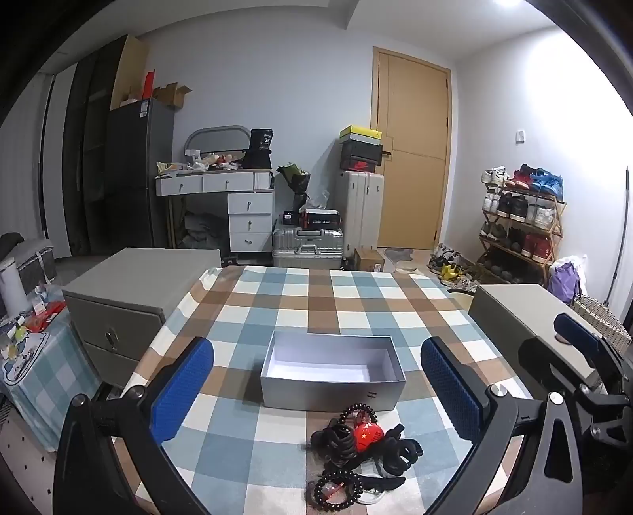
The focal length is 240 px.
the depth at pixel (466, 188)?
197 cm
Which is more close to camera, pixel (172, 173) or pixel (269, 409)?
Pixel (269, 409)
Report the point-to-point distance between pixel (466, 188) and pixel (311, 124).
159 cm
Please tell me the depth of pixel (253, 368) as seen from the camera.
36 cm
